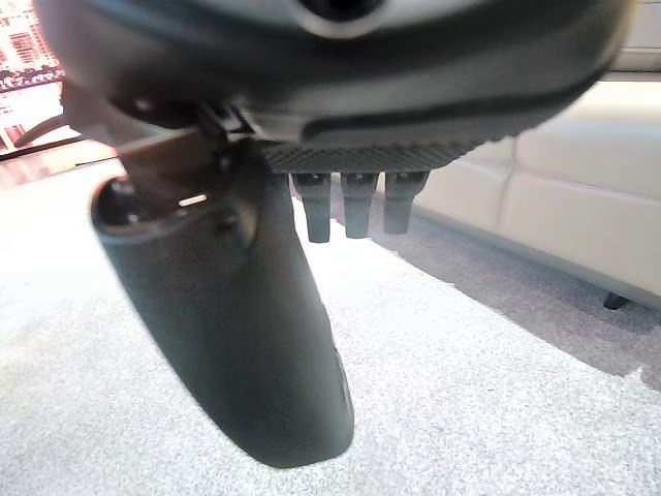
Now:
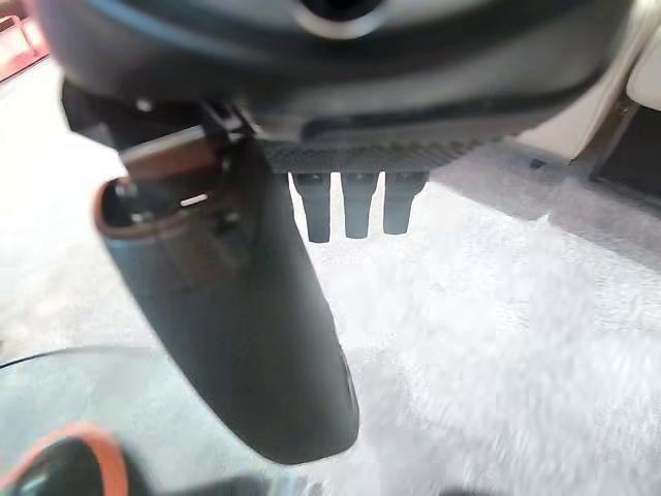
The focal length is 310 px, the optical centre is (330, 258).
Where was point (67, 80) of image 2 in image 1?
on the gripper
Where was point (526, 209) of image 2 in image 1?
[609, 356]
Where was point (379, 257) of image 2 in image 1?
[396, 380]
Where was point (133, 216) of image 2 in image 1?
on the gripper
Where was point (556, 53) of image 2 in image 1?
on the gripper
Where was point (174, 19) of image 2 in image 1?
on the gripper
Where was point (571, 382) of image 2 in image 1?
out of view
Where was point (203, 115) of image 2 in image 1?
on the gripper
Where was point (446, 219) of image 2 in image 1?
[493, 348]
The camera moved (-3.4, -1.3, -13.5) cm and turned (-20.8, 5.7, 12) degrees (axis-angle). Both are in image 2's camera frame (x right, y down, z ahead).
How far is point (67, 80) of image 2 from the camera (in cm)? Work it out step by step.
In image 1: it moves with the camera, so can't triangulate
Depth ≈ 5.3 cm
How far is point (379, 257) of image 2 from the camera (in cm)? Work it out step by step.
In image 1: (396, 380)
Lens distortion: small
Corrected for the turn = (396, 380) rotated by (20.8, -5.7, -12) degrees = (372, 250)
Parallax in x = 372 − 379 = -7 px, too small to triangulate
Depth ≈ 66.3 cm
